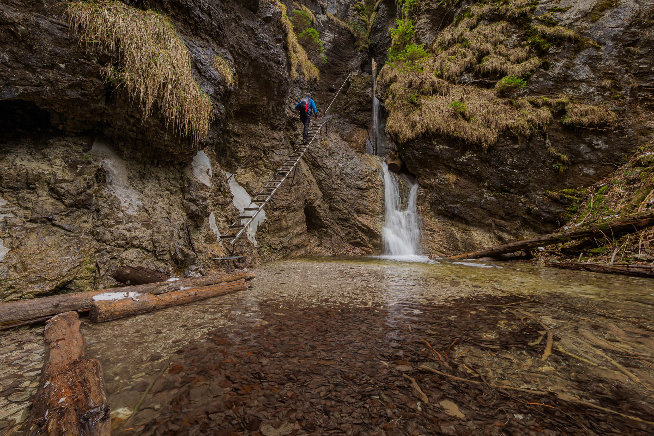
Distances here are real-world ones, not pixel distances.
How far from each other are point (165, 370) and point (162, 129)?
174 inches

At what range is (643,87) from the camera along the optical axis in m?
7.76

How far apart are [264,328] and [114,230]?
127 inches

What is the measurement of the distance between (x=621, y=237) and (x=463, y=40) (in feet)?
30.8

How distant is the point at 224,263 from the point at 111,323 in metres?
3.06

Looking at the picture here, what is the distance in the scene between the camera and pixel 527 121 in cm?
832

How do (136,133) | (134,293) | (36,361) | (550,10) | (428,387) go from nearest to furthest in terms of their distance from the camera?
1. (428,387)
2. (36,361)
3. (134,293)
4. (136,133)
5. (550,10)

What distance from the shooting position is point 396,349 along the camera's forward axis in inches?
69.2

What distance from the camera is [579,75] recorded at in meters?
8.37

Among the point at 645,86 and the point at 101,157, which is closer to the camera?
the point at 101,157

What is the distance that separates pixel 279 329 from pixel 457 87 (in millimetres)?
11282

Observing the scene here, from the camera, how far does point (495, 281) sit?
411 centimetres

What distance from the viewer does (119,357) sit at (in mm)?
1719

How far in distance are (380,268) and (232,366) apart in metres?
4.45

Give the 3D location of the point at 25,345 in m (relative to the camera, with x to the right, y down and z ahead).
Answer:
(-2.38, 1.00, 1.95)

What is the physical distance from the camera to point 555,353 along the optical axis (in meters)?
1.66

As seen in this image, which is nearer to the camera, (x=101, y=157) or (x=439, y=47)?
(x=101, y=157)

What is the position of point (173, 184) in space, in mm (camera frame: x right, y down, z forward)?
(-3108, -688, 5031)

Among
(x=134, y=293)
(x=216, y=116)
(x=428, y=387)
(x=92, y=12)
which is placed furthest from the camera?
(x=216, y=116)

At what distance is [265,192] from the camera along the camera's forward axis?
7.37 metres

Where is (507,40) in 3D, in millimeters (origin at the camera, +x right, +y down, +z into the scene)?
(7067, -6934, 9695)

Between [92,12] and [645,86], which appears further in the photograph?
[645,86]

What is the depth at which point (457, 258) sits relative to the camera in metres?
7.65
